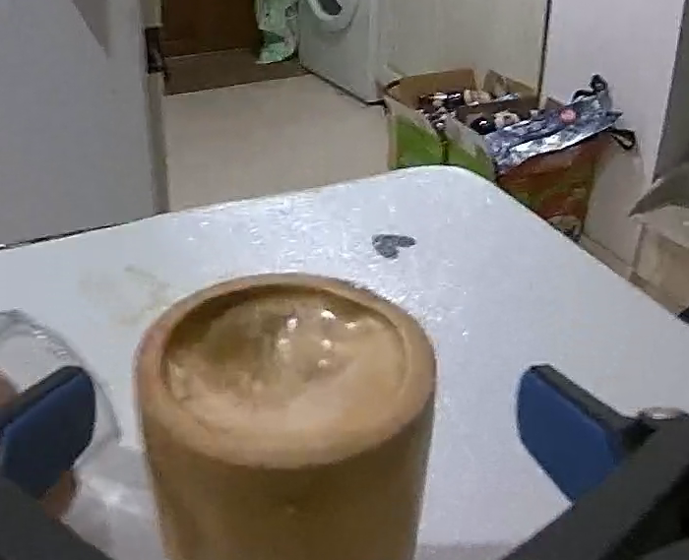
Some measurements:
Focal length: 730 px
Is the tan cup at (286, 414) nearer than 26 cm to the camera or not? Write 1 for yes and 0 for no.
1
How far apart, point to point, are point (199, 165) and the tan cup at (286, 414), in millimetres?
About 2162 mm.
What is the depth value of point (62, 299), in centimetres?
About 36.6 cm.
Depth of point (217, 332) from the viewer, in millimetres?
About 166 mm.
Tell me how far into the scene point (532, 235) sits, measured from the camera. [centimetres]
About 43.7 cm.
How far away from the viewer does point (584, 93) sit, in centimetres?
About 160.6 cm.
